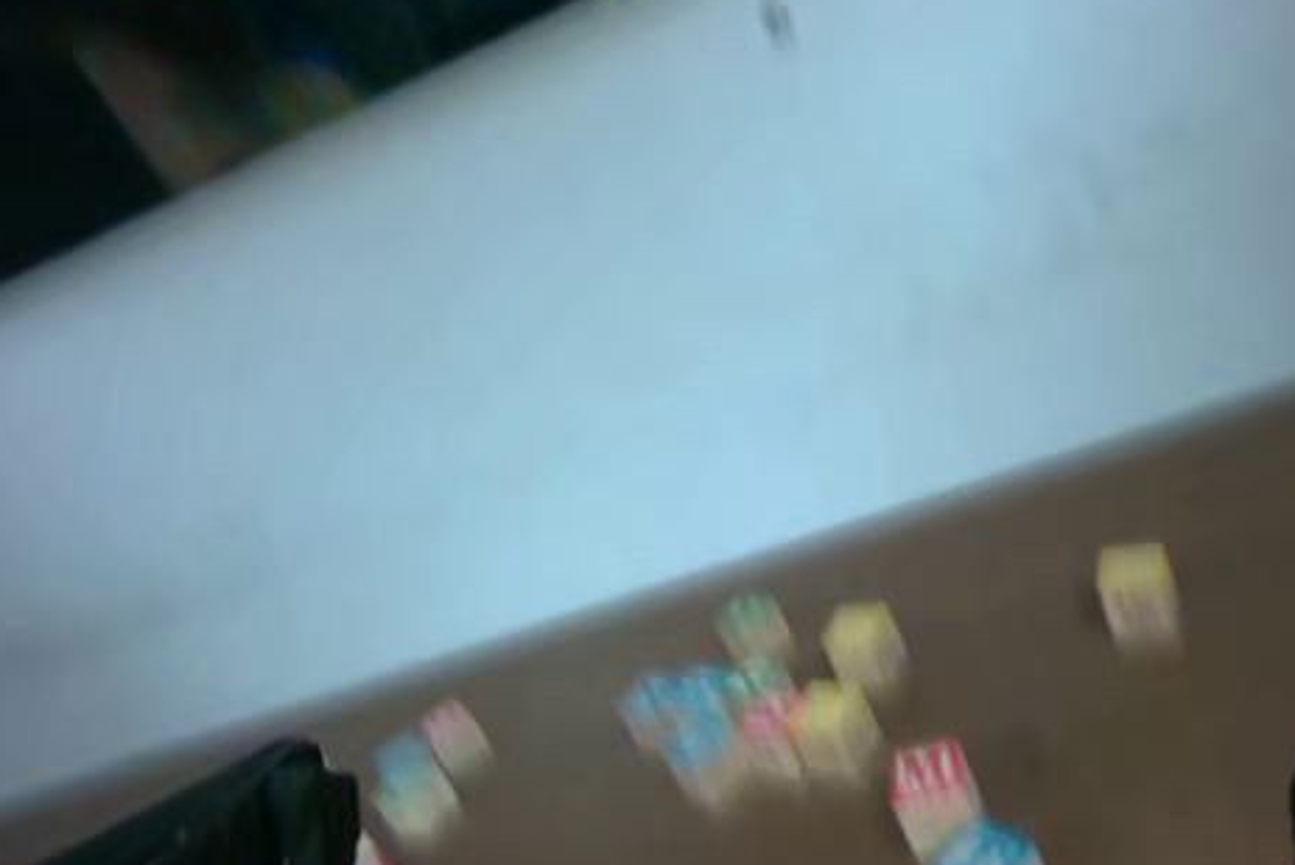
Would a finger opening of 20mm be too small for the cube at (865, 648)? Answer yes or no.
Yes.
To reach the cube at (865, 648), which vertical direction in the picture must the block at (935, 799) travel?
Up.
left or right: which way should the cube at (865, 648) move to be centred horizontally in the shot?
Left.
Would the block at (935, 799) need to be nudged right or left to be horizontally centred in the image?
Left.
